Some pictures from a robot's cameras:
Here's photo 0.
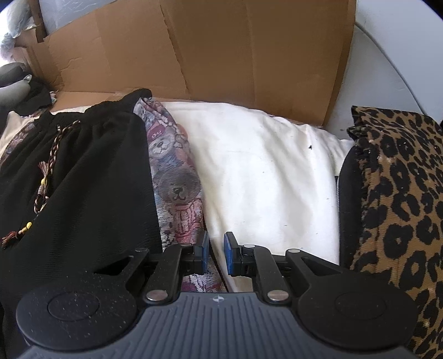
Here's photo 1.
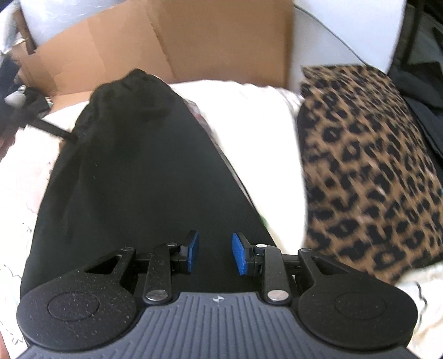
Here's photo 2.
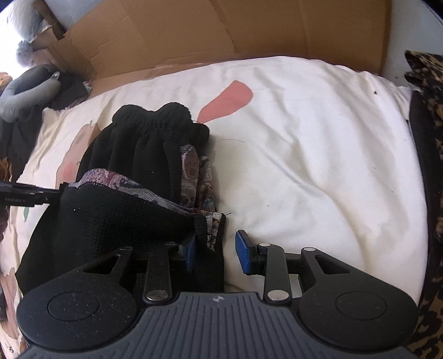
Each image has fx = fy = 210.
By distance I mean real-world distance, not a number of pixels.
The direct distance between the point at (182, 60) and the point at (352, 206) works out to 380 millimetres.
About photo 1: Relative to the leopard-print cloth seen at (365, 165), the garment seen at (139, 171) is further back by 92 millimetres.
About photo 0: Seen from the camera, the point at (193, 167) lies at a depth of 198 millimetres.
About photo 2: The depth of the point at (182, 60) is 343 millimetres.
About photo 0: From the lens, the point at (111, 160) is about 220 millimetres away.
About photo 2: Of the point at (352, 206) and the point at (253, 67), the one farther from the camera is the point at (253, 67).
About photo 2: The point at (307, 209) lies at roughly 154 millimetres from the camera.
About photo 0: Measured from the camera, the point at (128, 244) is 164 millimetres away.
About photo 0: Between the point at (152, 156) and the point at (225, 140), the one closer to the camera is the point at (152, 156).
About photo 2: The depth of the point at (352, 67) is 207 millimetres.
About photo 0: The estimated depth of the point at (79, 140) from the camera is 253 millimetres.
